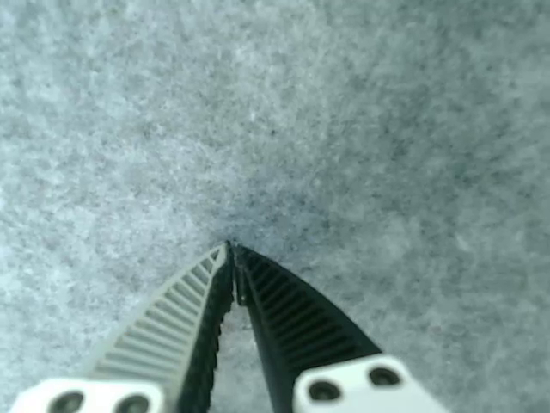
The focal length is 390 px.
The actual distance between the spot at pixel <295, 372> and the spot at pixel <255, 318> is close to 1.1 inches.
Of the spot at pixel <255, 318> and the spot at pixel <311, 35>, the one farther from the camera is the spot at pixel <311, 35>.
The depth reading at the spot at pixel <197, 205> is 5.9 inches.
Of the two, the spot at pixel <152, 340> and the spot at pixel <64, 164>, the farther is the spot at pixel <64, 164>.
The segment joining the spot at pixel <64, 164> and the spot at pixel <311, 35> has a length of 3.9 inches.
